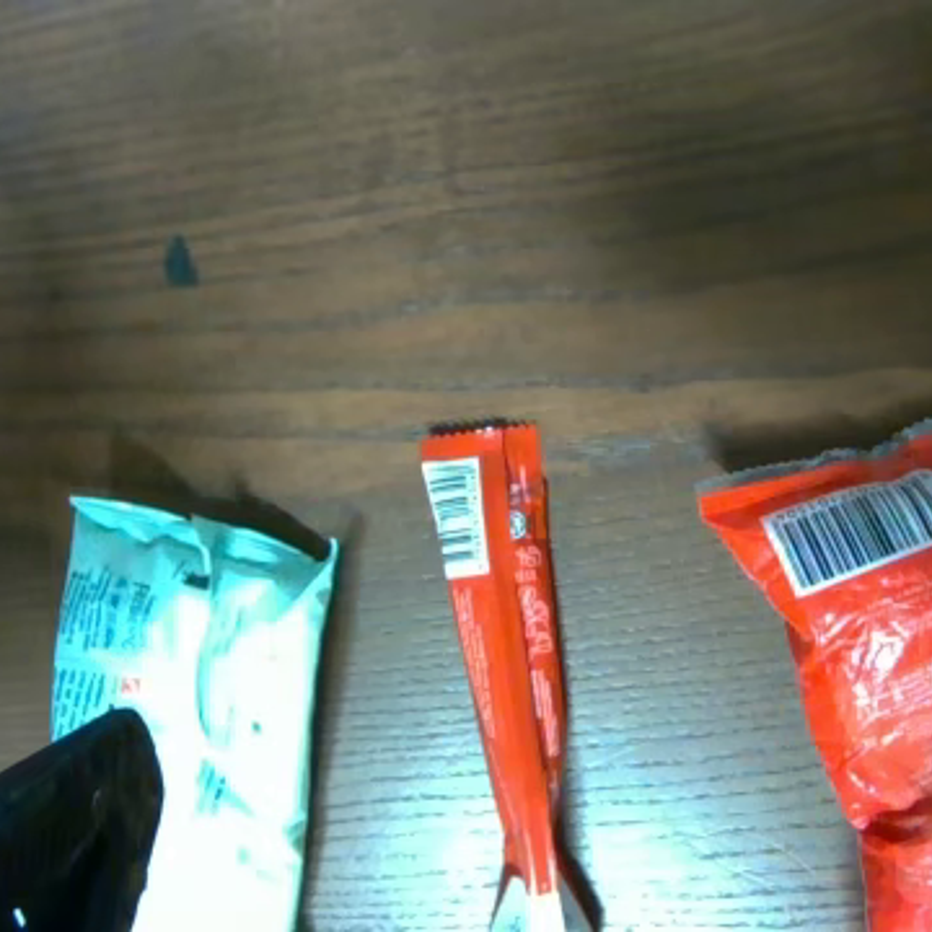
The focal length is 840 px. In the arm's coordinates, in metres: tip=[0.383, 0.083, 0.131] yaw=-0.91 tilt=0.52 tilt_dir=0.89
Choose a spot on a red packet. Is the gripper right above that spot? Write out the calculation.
Red packet: pixel (482, 462)
Spot straight below the gripper: (628, 626)
Gap right in the picture ≈ -0.040 m
Gap up in the picture ≈ 0.046 m
Picture right, in the arm's axes = (cos(yaw), sin(yaw)) = (cos(-0.91), sin(-0.91)) = (0.614, -0.790)
Picture up, in the arm's axes = (-sin(yaw), cos(yaw)) = (0.790, 0.614)
Move = gap right × picture right + gap up × picture up = -0.040 × (0.614, -0.790) + 0.046 × (0.790, 0.614) = (0.012, 0.060) m
Target = tip + move = (0.383, 0.083) + (0.012, 0.060) = (0.395, 0.143) m
Distance to move = √(0.012² + 0.060²) = 0.061 m
Lined up (within 0.02 m)? 0.061 ≥ 0.02, so no
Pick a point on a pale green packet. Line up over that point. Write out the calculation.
Pale green packet: pixel (195, 599)
Spot straight below the gripper: (628, 626)
Gap right in the picture ≈ -0.116 m
Gap up in the picture ≈ 0.008 m
Picture right, in the arm's axes = (cos(yaw), sin(yaw)) = (cos(-0.91), sin(-0.91)) = (0.614, -0.790)
Picture up, in the arm's axes = (-sin(yaw), cos(yaw)) = (0.790, 0.614)
Move = gap right × picture right + gap up × picture up = -0.116 × (0.614, -0.790) + 0.008 × (0.790, 0.614) = (-0.065, 0.097) m
Target = tip + move = (0.383, 0.083) + (-0.065, 0.097) = (0.318, 0.180) m
Distance to move = √((-0.065)² + 0.097²) = 0.117 m
Lined up already (within 0.02 m)? 0.117 ≥ 0.02, so no
